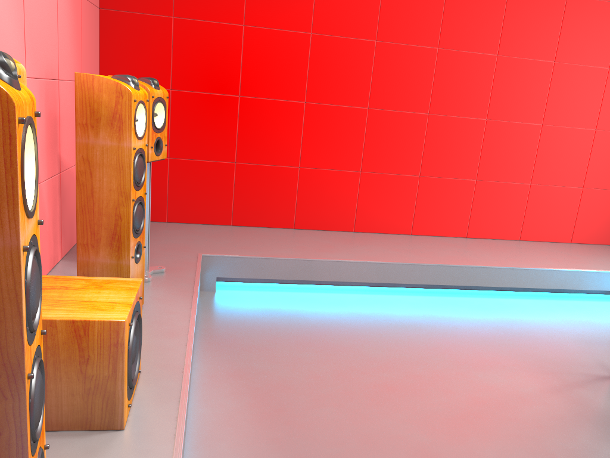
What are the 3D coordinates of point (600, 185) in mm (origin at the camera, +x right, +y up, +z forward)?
(2575, 377, 4609)

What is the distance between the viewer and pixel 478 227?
453 cm

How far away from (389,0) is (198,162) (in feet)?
6.16

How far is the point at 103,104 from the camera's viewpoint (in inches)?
82.6

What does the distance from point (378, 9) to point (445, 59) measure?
2.16 ft

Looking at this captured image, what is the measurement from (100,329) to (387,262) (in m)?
2.38

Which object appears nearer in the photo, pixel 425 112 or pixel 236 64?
pixel 236 64

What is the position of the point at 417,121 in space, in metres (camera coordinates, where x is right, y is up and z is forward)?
(0.90, 0.86, 4.21)

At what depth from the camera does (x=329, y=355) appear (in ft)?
8.98

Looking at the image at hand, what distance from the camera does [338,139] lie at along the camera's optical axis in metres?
4.15

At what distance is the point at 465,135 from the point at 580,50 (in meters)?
1.15

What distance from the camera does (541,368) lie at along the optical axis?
2815 millimetres

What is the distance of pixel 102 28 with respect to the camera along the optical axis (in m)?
3.69

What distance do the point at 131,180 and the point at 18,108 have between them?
1446 mm

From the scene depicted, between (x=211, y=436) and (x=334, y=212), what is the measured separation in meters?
2.53

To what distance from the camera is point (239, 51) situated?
3.87m

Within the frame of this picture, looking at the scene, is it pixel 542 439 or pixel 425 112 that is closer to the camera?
pixel 542 439

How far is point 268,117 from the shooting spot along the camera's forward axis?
13.2 feet

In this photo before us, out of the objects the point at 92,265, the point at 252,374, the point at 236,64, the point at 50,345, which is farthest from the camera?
the point at 236,64

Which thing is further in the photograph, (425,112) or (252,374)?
(425,112)

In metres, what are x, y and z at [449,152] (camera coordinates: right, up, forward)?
(1.18, 0.63, 4.32)

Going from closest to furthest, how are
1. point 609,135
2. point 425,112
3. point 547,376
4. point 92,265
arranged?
point 92,265 → point 547,376 → point 425,112 → point 609,135

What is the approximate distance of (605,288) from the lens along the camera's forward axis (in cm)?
393
